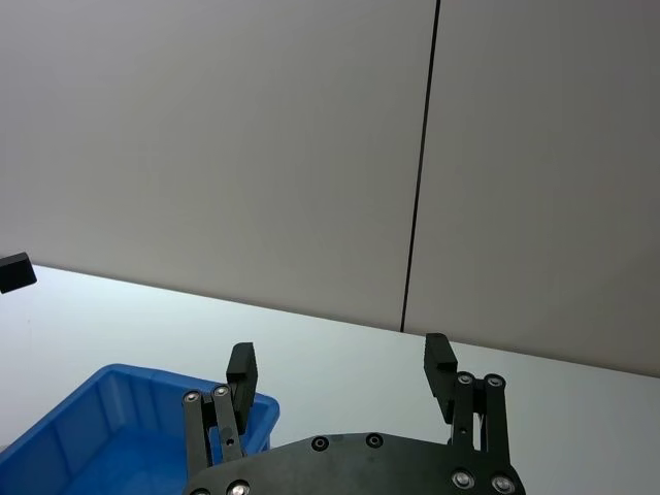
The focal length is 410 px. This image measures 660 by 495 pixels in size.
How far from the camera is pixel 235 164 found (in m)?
0.547

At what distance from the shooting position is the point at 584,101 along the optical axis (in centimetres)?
40.6

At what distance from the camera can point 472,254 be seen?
0.505 m

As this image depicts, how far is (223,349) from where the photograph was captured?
0.526 meters

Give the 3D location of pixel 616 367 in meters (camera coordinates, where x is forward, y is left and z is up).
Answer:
(0.510, -0.365, -0.152)

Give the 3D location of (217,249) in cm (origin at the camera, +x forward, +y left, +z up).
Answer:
(60.8, 16.6, -0.2)

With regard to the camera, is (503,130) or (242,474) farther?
(503,130)

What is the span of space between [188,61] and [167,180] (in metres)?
0.167

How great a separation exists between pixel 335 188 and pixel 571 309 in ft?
1.079

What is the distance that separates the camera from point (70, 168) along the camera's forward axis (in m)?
0.619

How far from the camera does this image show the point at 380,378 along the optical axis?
0.485 meters

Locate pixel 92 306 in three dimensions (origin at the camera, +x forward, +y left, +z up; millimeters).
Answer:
(601, 352, -88)

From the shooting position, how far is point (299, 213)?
54.9 centimetres

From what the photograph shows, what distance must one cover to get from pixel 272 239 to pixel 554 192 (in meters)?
0.357

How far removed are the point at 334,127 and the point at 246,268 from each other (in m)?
0.247

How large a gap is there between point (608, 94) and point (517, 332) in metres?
0.296

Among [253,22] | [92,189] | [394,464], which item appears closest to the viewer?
[394,464]

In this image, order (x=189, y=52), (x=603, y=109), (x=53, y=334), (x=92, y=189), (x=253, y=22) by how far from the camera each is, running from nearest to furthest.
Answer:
(x=603, y=109) < (x=253, y=22) < (x=189, y=52) < (x=53, y=334) < (x=92, y=189)

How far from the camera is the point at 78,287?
0.646 meters

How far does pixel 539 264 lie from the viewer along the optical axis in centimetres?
48.5

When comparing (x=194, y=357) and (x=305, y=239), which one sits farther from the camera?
(x=305, y=239)

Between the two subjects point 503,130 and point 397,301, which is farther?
point 397,301

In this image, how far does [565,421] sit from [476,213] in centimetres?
24.5
